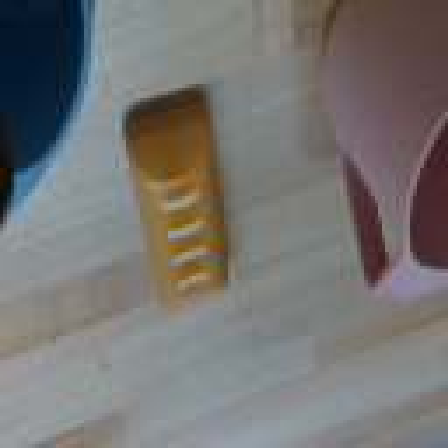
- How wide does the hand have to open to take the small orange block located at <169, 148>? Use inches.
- about 1.7 inches
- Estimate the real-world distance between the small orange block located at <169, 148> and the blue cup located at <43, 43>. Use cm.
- about 8.9 centimeters
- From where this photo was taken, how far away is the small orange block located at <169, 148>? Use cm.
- about 22.7 centimeters
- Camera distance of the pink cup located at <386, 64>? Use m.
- about 0.197 meters
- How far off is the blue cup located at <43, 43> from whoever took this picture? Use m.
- about 0.145 meters
